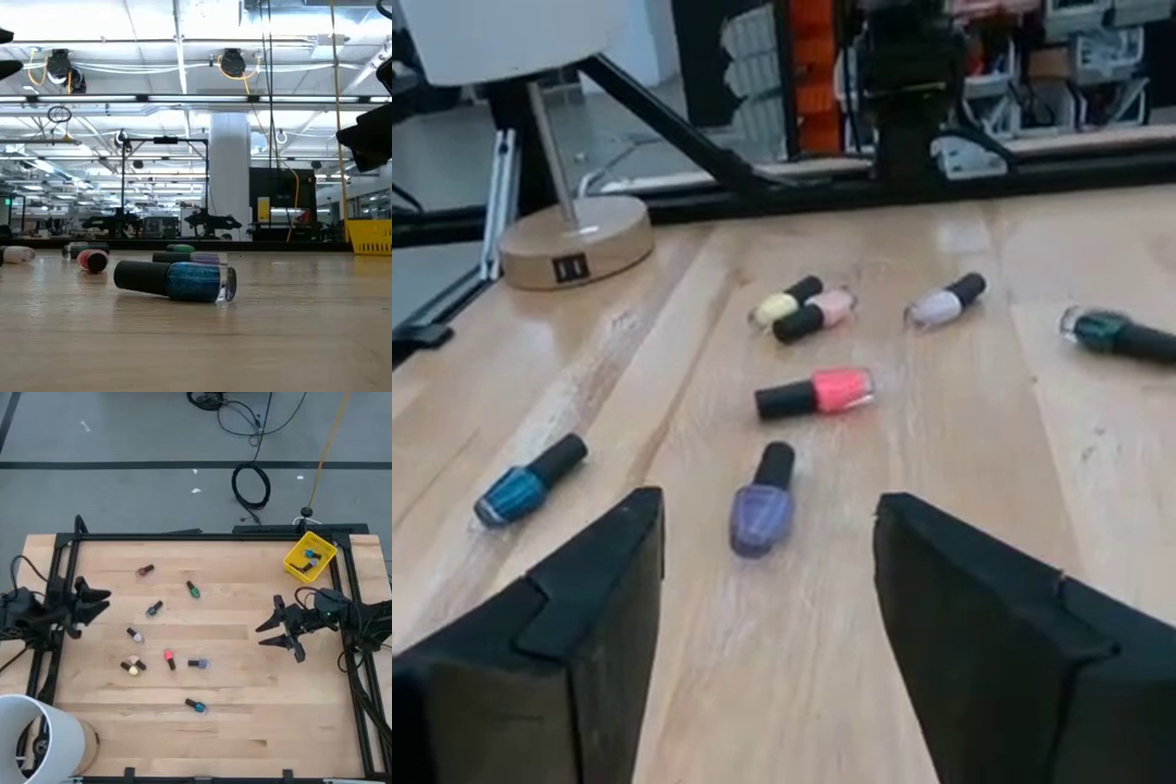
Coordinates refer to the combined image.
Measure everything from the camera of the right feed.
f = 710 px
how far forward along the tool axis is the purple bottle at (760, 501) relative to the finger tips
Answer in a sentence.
The along-axis distance from the fingertips to the purple bottle at (760, 501) works out to 0.168 m.
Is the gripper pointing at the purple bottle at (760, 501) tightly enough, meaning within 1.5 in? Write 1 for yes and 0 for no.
0
